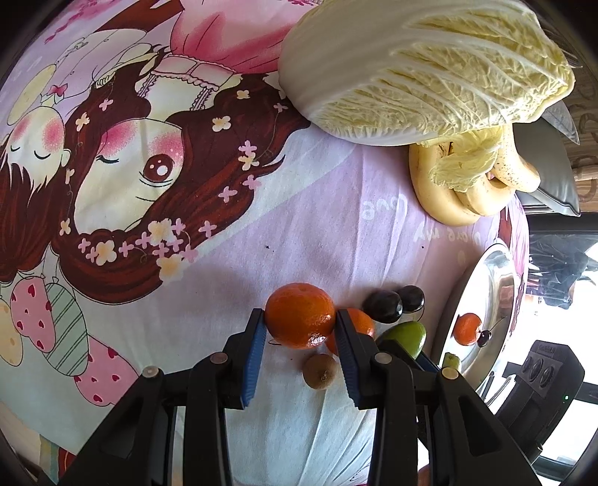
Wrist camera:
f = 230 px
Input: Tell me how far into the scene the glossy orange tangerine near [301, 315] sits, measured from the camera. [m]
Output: about 0.114 metres
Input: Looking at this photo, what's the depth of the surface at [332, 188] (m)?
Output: about 0.200 metres
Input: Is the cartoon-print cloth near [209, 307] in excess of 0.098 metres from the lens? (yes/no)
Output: yes
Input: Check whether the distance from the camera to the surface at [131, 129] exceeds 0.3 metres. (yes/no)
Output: no
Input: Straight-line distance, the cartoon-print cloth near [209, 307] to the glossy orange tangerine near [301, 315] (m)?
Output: about 0.089 metres
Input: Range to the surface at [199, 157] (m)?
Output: about 0.159 metres
